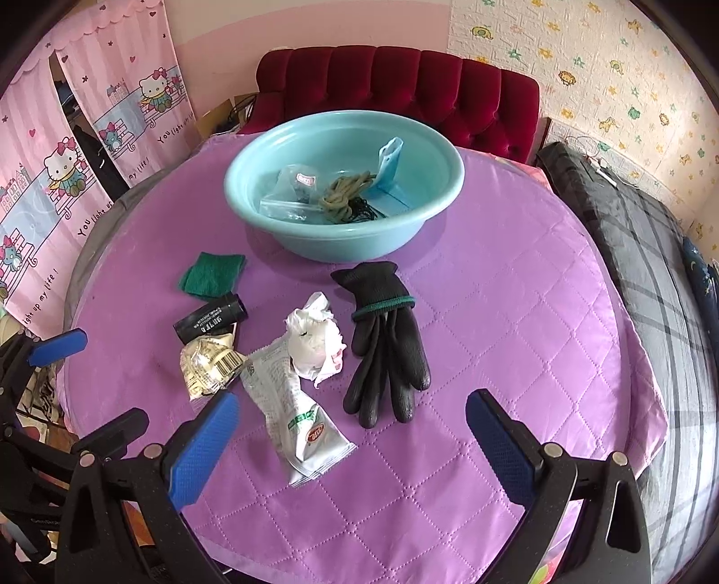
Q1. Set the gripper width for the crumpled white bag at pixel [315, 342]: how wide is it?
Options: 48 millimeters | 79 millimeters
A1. 48 millimeters

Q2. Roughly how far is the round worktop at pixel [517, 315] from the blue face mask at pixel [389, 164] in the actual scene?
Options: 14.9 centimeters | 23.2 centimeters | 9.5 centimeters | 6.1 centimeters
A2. 23.2 centimeters

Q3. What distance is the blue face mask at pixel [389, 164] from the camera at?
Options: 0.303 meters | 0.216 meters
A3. 0.303 meters

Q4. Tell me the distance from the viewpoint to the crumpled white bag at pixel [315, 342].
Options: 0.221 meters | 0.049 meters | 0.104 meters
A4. 0.221 meters

